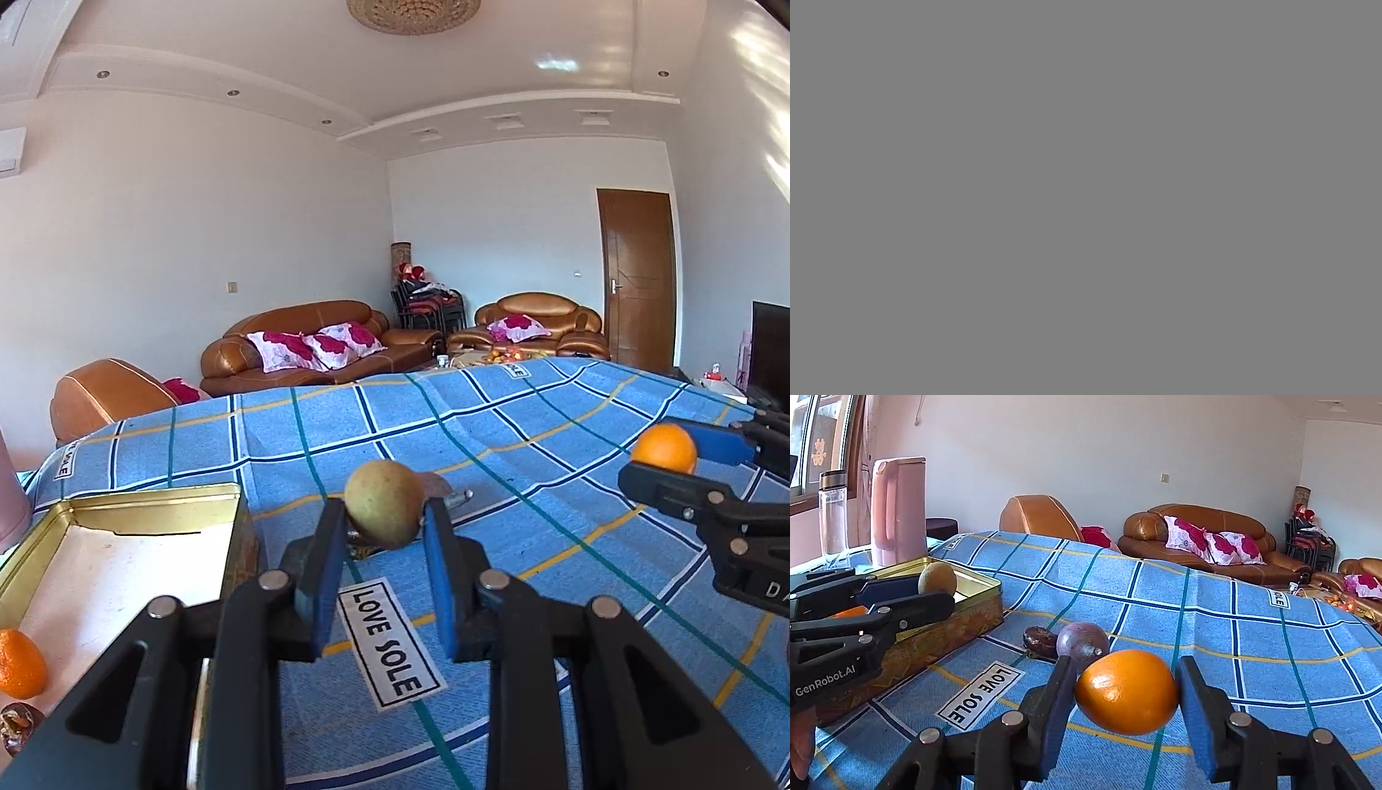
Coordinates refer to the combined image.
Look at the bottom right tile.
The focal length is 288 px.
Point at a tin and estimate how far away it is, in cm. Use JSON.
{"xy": [971, 604], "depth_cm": 28.4}
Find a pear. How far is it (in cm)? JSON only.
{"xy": [937, 578], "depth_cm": 14.6}
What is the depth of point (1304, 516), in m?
3.35
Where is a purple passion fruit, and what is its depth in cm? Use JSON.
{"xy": [1081, 644], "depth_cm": 25.8}
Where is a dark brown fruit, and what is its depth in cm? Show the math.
Pixel: (1040, 641)
Edge pixels: (1038, 656), (1043, 626)
Size in pixels = sqrt((1043 - 1038)**2 + (656 - 626)**2) = 30 px
Real size ~ 3.1 cm
Depth = focal length * real size / size in pixels = 288 * 3.1 / 30 = 29.8 cm
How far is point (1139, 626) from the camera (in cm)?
37.1
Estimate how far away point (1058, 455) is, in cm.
236.3
